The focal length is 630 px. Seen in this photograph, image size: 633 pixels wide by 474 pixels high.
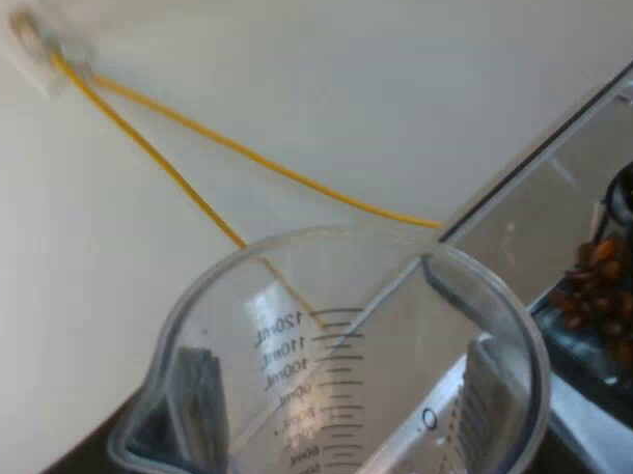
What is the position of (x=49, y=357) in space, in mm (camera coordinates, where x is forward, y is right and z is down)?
(929, -391, 177)

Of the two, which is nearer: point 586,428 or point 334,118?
point 586,428

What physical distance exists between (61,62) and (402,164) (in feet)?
1.755

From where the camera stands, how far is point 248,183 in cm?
94.8

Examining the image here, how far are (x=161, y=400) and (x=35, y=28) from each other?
801mm

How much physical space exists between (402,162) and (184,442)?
983 mm

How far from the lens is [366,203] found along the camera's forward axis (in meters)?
1.042

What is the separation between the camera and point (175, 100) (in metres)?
0.861

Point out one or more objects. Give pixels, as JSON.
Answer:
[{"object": "yellow cable", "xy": [191, 184]}, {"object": "hopper", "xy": [544, 194]}, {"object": "clear measuring glass", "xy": [295, 331]}]

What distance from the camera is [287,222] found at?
100.5 centimetres

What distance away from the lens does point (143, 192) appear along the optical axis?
888 millimetres

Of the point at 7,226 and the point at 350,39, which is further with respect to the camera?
the point at 350,39

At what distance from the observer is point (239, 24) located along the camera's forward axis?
0.863m

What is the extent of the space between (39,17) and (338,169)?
0.462 metres

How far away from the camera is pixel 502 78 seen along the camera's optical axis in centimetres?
102.4

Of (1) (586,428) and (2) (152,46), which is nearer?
(1) (586,428)

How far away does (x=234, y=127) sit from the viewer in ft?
2.970

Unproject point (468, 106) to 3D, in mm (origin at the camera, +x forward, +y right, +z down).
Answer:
(1053, 253, -217)
